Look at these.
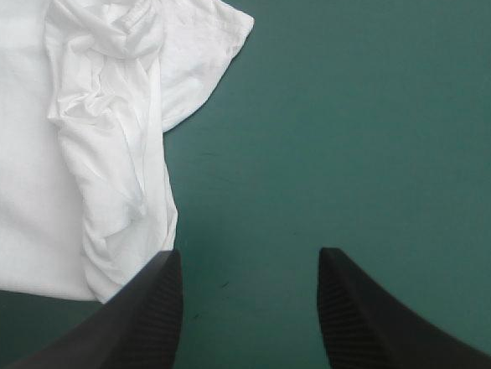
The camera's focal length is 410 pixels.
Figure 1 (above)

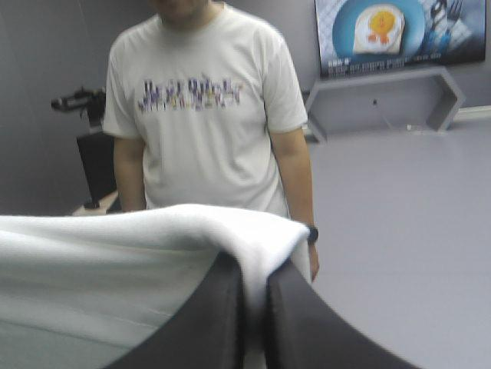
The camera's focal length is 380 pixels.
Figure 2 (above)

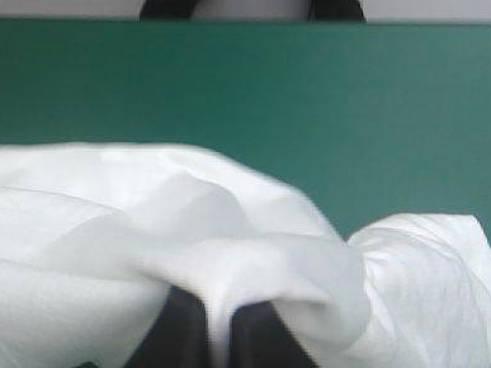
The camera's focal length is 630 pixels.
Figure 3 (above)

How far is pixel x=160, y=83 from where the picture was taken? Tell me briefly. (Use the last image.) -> The z-distance from the camera to pixel x=160, y=83 is 46.6cm.
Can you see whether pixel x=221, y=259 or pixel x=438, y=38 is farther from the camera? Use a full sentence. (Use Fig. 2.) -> Comparing pixel x=221, y=259 with pixel x=438, y=38, the object at greater depth is pixel x=438, y=38.
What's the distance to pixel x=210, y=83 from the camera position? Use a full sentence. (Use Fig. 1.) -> Seen from the camera, pixel x=210, y=83 lies at a depth of 34.3cm.
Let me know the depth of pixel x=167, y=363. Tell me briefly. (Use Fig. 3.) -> The photo places pixel x=167, y=363 at a depth of 8.7cm.
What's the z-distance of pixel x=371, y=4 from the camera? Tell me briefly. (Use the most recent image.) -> The distance from the camera to pixel x=371, y=4 is 140.1cm.
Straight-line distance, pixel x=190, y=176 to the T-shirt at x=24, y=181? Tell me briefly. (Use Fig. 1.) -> Going straight from pixel x=190, y=176 to the T-shirt at x=24, y=181 covers 12.2cm.
